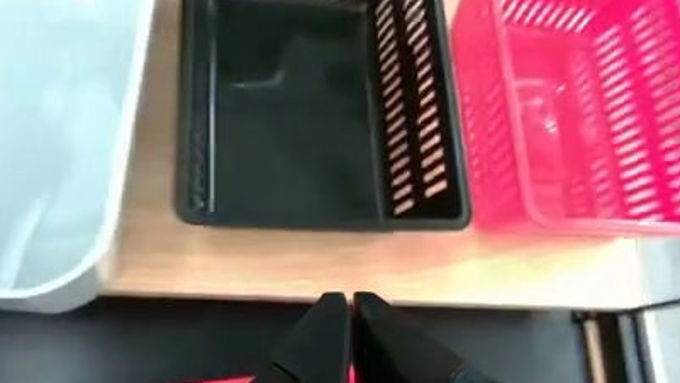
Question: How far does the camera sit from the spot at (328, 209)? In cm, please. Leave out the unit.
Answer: 26.6

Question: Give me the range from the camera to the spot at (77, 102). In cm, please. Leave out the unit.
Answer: 24.7

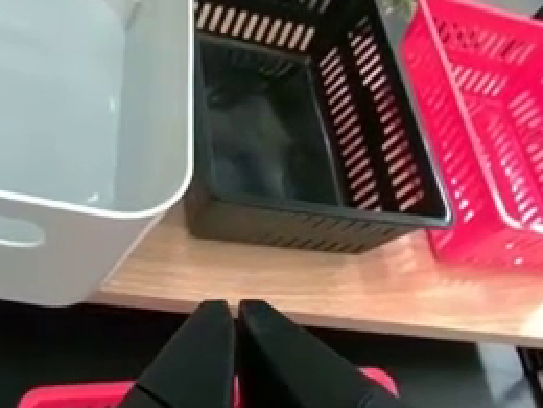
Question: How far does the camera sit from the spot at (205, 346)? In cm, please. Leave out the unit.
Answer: 8.7

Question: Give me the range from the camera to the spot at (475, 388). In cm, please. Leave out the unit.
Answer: 38.1

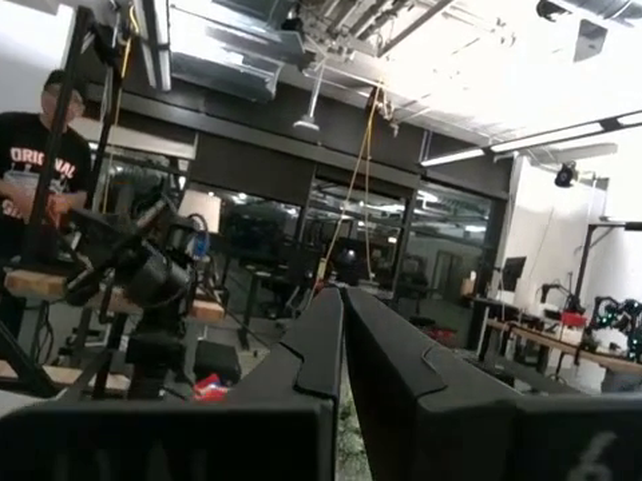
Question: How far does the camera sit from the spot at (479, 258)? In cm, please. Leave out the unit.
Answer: 522.5

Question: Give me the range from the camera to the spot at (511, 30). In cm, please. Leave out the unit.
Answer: 324.6

